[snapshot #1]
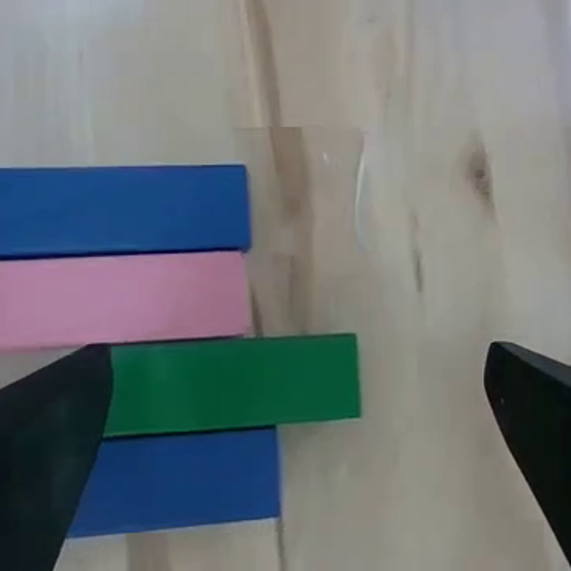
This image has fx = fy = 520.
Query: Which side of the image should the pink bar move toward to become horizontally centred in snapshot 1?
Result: right
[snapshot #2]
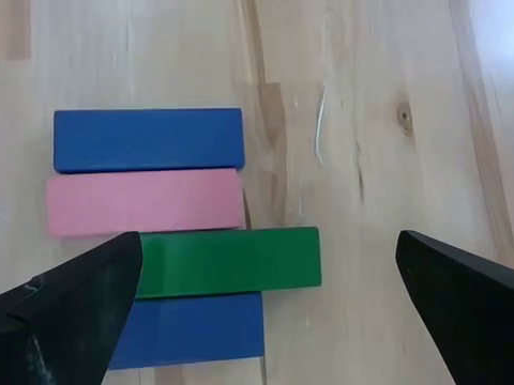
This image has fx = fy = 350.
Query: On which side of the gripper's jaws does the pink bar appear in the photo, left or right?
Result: left
